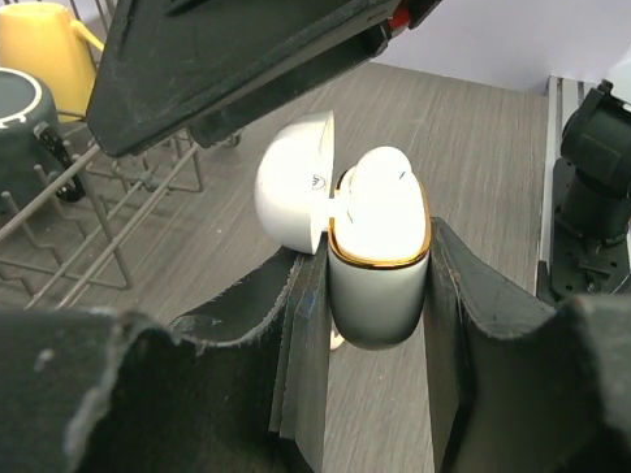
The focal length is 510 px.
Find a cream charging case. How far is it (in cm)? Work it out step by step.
Location: (377, 222)
Endpoints: (287, 126), (420, 312)
Apparent span = sqrt((420 - 287)^2 + (312 - 126)^2) = 229 px
Real span ≈ 5.1 cm
Depth = focal length * real span / apparent span = 510 * 5.1 / 229 = 11.4 cm
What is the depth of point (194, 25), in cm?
11.6
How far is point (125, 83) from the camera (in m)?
0.12
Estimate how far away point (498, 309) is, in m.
0.08
